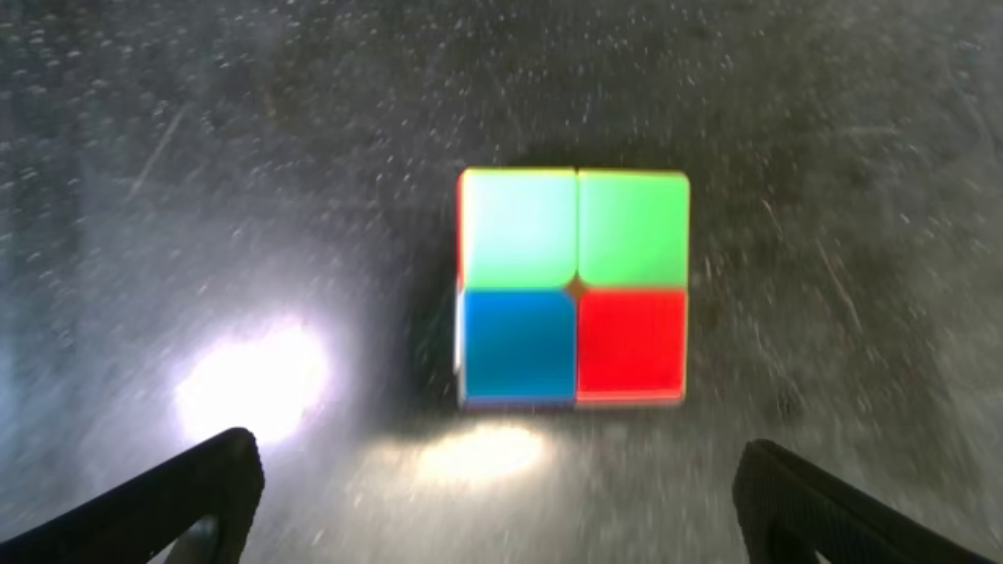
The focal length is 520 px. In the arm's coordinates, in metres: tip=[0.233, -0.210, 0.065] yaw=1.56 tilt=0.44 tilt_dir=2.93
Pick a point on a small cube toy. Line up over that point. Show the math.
Small cube toy: pixel (572, 289)
Spot straight below the gripper: (483, 373)
Offset right in the image ~ 0.016 m
Offset up in the image ~ 0.029 m
Image right, in the arm's axes = (cos(yaw), sin(yaw)) = (cos(1.56), sin(1.56)) = (0.011, 1.000)
Image up, in the arm's axes = (-sin(yaw), cos(yaw)) = (-1.000, 0.011)
Move = offset right * image right + offset up * image up = 0.016 * (0.011, 1.000) + 0.029 * (-1.000, 0.011) = (-0.029, 0.016) m
Target = tip + move = (0.233, -0.210) + (-0.029, 0.016) = (0.204, -0.194) m
Distance to move = sqrt((-0.029)**2 + 0.016**2) = 0.033 m
Already lined up (within 0.02 m)? 0.033 >= 0.02, so no
